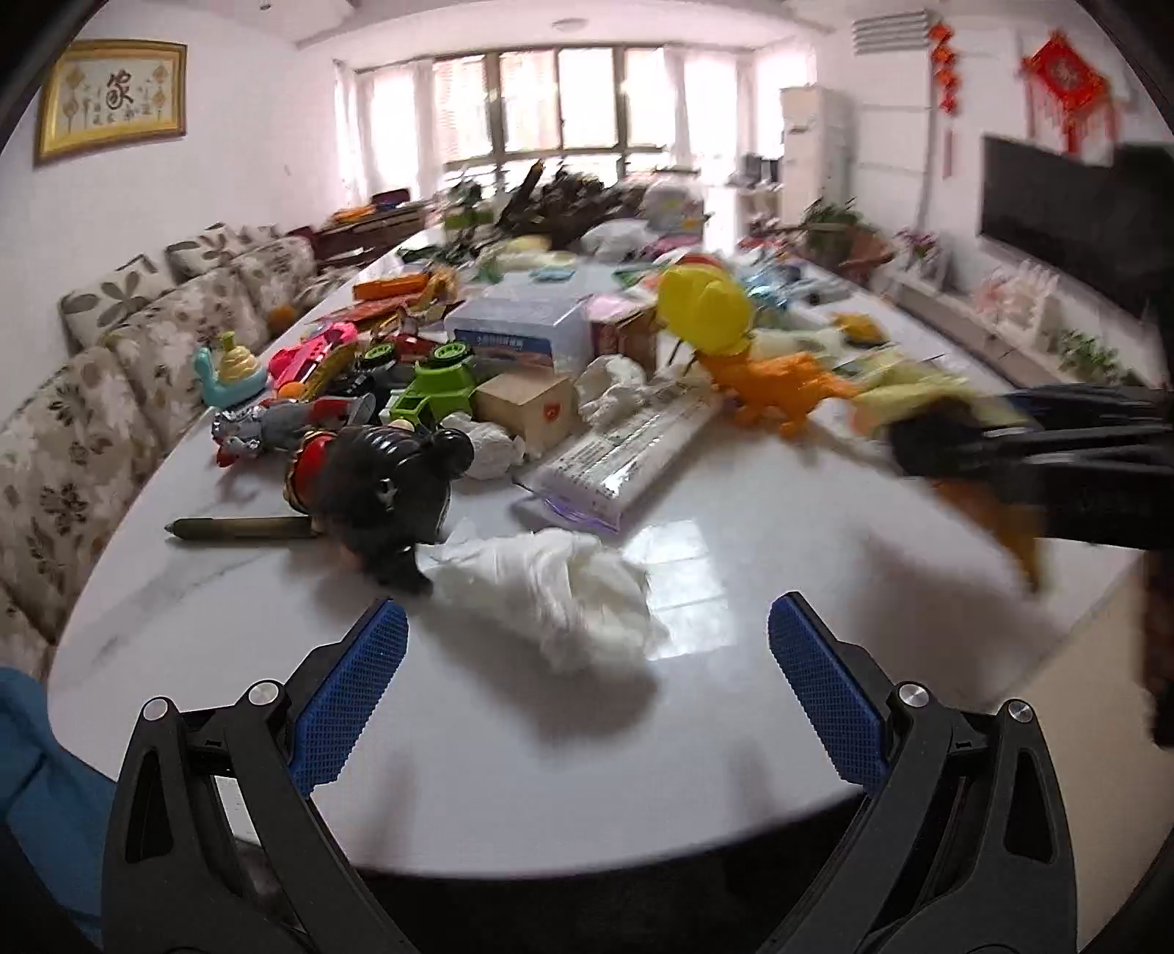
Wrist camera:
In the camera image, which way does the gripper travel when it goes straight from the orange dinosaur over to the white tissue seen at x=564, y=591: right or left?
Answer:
left
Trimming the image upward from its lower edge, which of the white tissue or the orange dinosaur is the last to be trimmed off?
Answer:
the orange dinosaur
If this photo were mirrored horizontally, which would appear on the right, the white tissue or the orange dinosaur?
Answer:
the white tissue
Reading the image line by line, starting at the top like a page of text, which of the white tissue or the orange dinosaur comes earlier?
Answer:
the orange dinosaur
